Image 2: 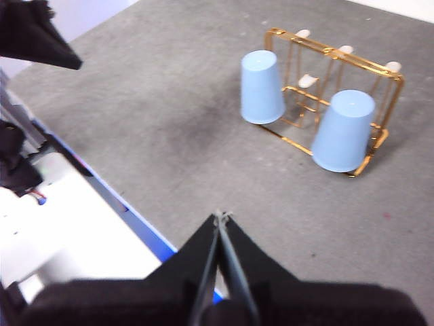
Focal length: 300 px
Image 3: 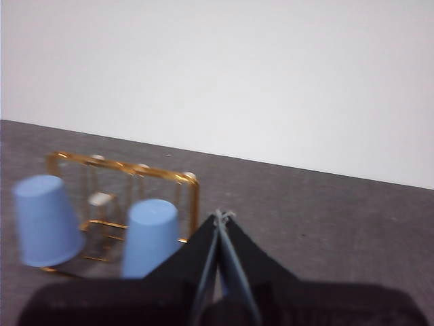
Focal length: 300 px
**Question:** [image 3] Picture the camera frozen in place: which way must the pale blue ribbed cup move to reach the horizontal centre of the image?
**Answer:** Right

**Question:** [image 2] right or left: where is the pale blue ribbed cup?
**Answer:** Right

